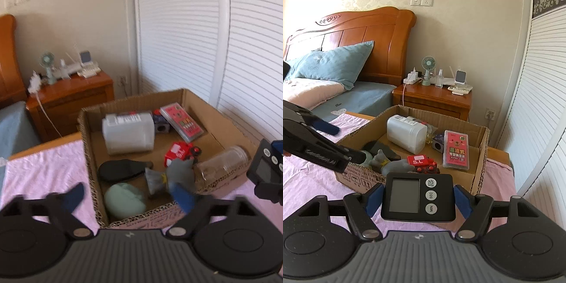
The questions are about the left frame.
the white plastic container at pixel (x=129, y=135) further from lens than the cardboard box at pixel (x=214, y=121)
No

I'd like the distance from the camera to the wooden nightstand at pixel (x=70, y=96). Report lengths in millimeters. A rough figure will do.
728

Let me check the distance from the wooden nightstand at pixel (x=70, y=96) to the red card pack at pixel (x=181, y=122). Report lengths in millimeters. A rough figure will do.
625

